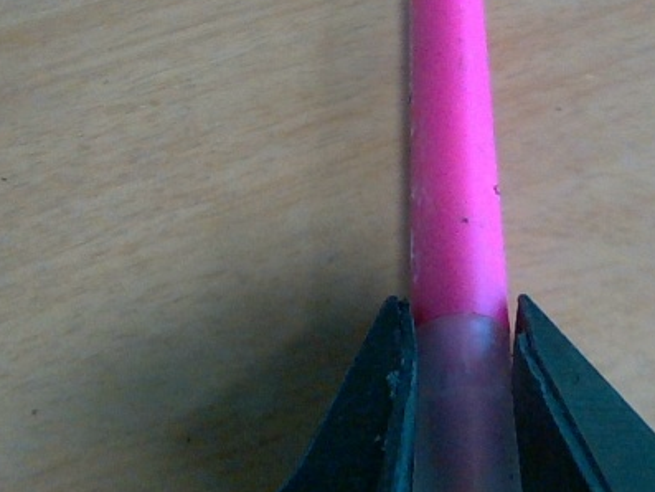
how far away is the surface at (220, 156) from the surface at (513, 73)
Measure in millimeters.
66
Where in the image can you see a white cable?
no white cable visible
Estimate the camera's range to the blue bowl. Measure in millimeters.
not in view
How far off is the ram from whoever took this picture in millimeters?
no ram in view
Find a bright pink cylindrical marker. Give the pixel, then the depth in millimeters.
(451, 123), 114 millimeters
